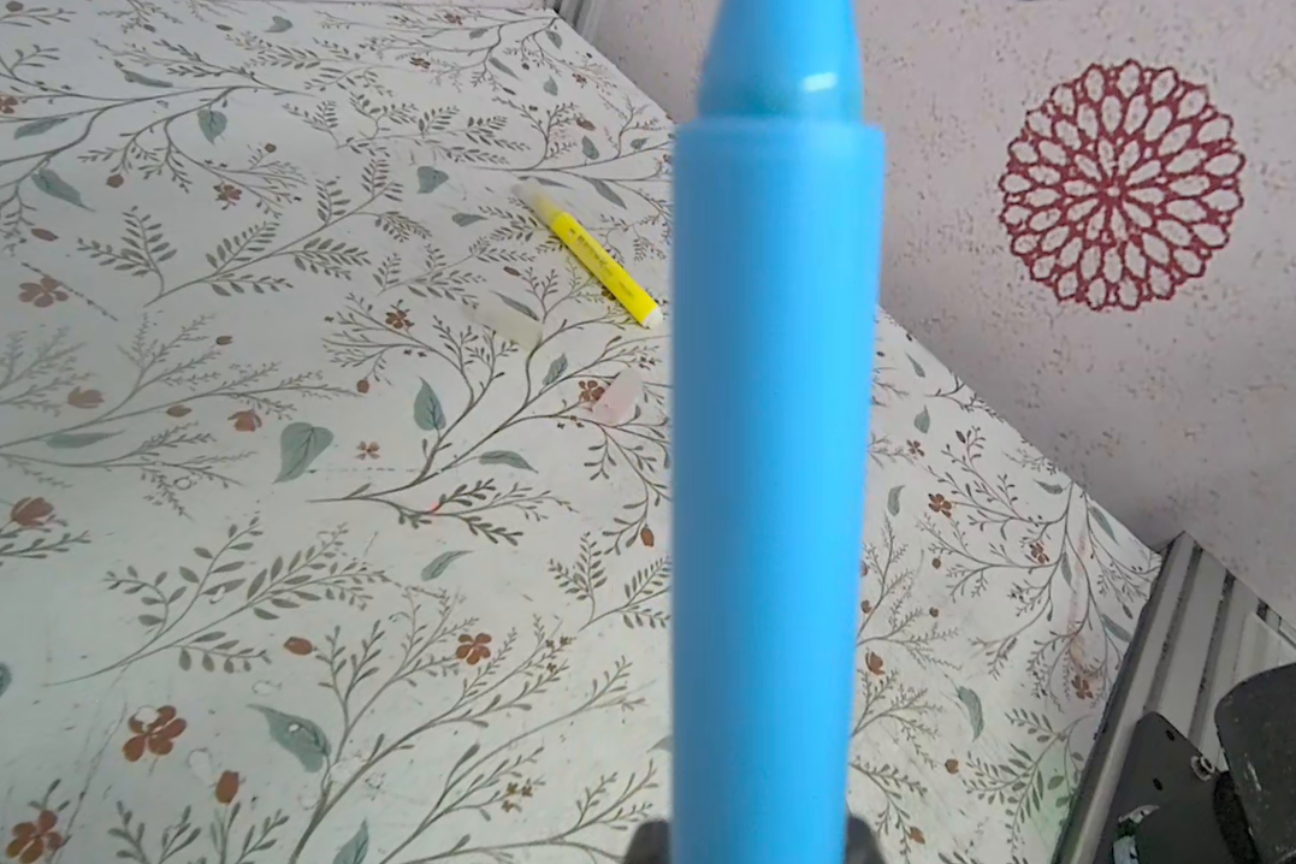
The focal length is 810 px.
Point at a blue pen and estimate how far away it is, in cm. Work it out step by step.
Location: (769, 436)
Edges: (671, 406), (870, 412)
Apparent span = sqrt((870 - 671)^2 + (412 - 406)^2) = 199 px
True span: about 1.4 cm
Distance from the camera = focal length * true span / apparent span = 810 * 1.4 / 199 = 5.7 cm
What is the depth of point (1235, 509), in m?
0.617
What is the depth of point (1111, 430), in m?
0.652
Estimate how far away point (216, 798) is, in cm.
26.0
